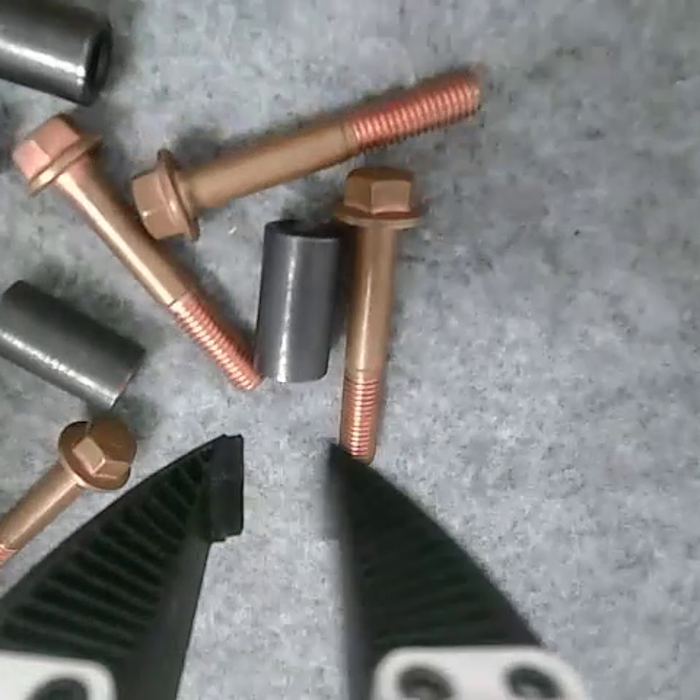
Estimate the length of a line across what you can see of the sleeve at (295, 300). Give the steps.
Real size: about 1.7 cm
Edge pixels: (259, 298), (333, 304)
Size in the image = sqrt((333 - 259)^2 + (304 - 298)^2) = 74 px
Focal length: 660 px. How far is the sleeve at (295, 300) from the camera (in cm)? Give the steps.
Depth = focal length * real size / size in the image = 660 * 1.7 / 74 = 15.2 cm
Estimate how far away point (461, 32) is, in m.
0.138
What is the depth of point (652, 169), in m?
0.148
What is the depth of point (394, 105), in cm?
13.7
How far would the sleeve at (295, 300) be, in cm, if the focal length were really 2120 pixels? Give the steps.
Depth = focal length * real size / size in the image = 2120 * 1.7 / 74 = 48.7 cm
